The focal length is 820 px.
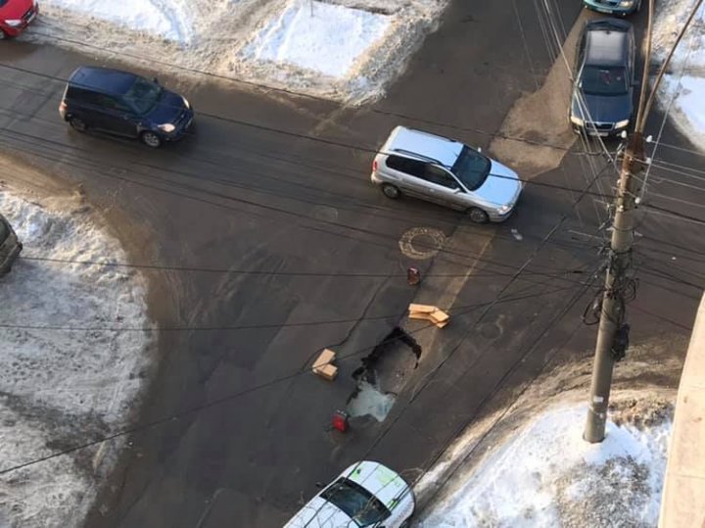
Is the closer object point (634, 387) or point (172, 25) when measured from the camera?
point (634, 387)

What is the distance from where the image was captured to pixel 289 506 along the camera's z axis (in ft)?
51.9

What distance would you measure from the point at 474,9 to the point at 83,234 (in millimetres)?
14491

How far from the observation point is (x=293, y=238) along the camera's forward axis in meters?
20.4

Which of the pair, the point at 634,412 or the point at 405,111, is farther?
the point at 405,111

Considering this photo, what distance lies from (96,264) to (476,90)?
38.5 feet

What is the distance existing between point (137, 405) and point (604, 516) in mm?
9648

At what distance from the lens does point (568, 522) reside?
1481 cm

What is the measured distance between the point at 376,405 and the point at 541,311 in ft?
14.3

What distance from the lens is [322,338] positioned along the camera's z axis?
18.4m

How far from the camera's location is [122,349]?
729 inches

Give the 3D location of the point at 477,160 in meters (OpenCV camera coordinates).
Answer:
(3.11, -2.58, 20.50)

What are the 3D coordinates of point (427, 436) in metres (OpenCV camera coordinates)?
(1.52, 3.50, 16.70)

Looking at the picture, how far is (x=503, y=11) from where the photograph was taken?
87.6 feet

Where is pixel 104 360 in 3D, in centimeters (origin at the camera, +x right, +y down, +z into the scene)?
(-552, 215, 1830)

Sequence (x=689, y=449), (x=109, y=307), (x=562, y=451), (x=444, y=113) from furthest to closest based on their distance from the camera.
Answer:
(x=444, y=113)
(x=109, y=307)
(x=562, y=451)
(x=689, y=449)

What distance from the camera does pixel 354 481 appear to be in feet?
49.7

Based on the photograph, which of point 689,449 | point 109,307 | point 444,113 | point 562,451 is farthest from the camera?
point 444,113

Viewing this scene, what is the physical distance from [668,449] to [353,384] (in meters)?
6.39

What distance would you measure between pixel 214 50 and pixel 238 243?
8.33 m

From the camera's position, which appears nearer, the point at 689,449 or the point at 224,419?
the point at 689,449

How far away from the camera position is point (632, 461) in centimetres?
1557

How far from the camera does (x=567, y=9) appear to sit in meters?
26.5
